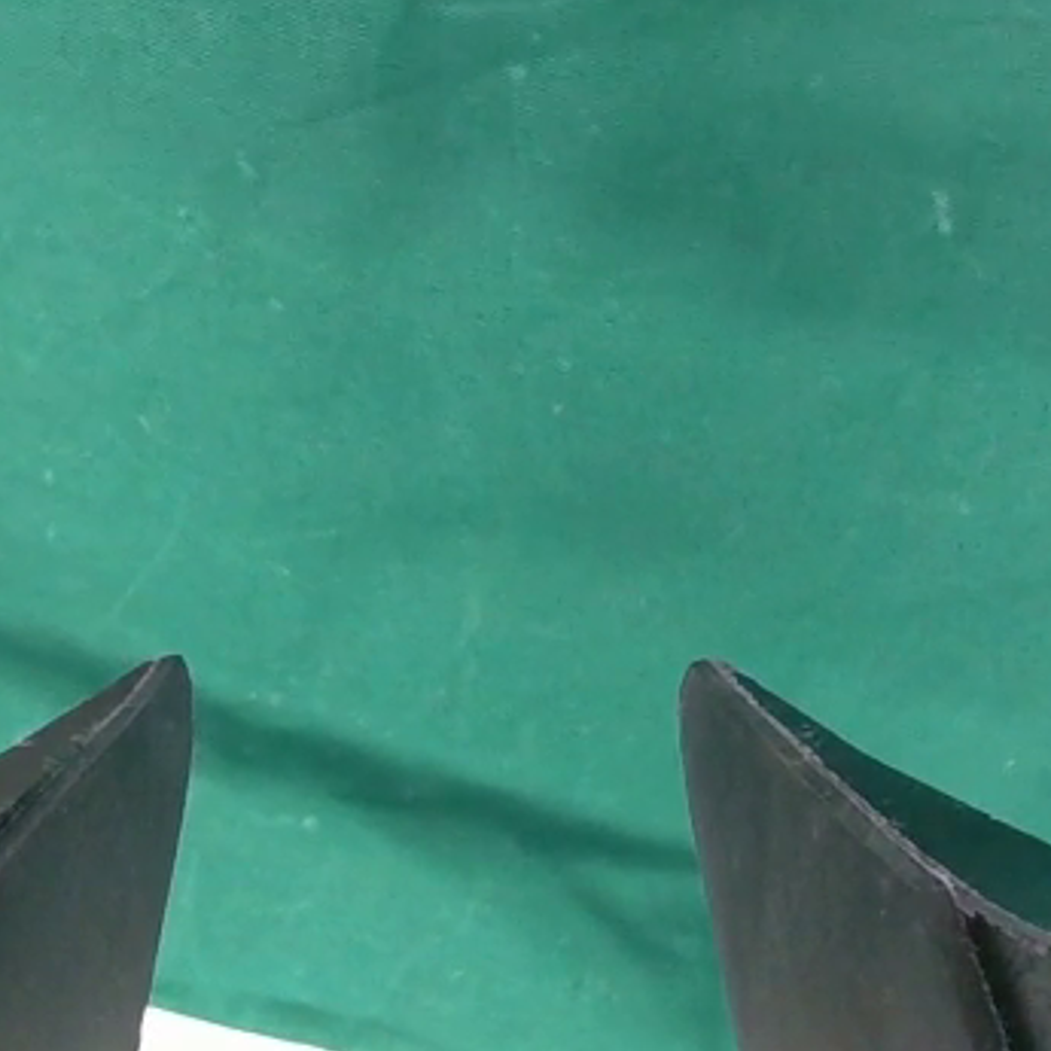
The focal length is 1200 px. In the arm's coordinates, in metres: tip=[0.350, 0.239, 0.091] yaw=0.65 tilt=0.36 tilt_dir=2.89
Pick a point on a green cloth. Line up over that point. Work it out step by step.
Green cloth: pixel (437, 263)
Going straight down, the gripper lands at: (537, 399)
Gap right in the image ≈ -0.017 m
Gap up in the image ≈ 0.023 m
Image right, in the arm's axes = (cos(yaw), sin(yaw)) = (cos(0.65), sin(0.65)) = (0.796, 0.605)
Image up, in the arm's axes = (-sin(yaw), cos(yaw)) = (-0.605, 0.796)
Move = gap right × image right + gap up × image up = -0.017 × (0.796, 0.605) + 0.023 × (-0.605, 0.796) = (-0.027, 0.008) m
Goal = tip + move = (0.350, 0.239) + (-0.027, 0.008) = (0.323, 0.247) m
Distance to move = √((-0.027)² + 0.008²) = 0.028 m
Lined up before the move (within 0.02 m)? 0.028 ≥ 0.02, so no
